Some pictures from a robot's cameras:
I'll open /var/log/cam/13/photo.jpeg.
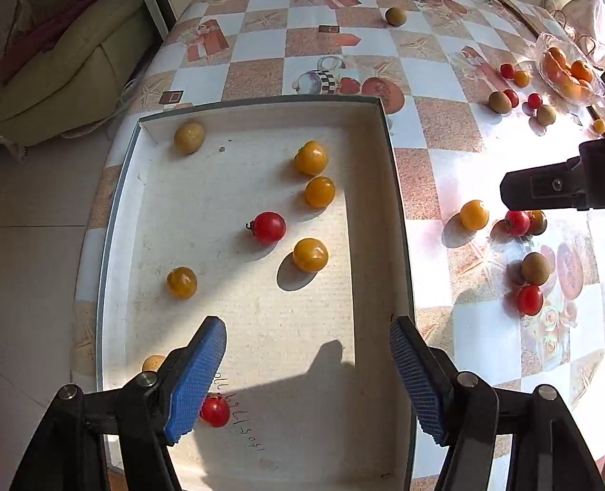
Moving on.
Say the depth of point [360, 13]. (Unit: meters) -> Approx. 0.302 m
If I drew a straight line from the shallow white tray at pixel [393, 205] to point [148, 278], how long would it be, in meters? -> Approx. 0.195 m
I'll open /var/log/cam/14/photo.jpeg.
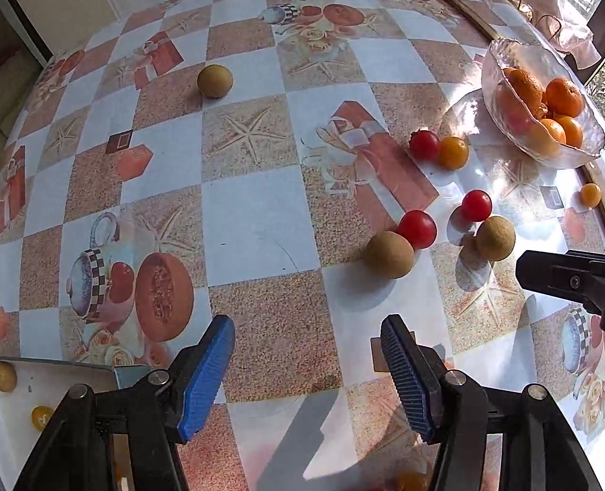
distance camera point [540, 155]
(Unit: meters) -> Approx. 0.157 m
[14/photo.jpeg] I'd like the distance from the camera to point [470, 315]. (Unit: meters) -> Approx. 0.147 m
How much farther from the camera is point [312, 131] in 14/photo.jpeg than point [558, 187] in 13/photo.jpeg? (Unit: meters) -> 0.105 m
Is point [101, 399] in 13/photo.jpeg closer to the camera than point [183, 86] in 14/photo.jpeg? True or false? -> True
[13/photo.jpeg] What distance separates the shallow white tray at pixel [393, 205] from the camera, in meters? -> Approx. 0.193 m
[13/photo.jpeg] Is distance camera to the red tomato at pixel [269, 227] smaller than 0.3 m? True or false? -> True
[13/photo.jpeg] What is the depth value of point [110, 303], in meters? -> Approx. 0.190 m
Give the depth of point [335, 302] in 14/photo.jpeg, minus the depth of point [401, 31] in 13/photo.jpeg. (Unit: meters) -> -0.131 m
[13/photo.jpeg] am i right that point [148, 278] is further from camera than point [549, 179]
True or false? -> True
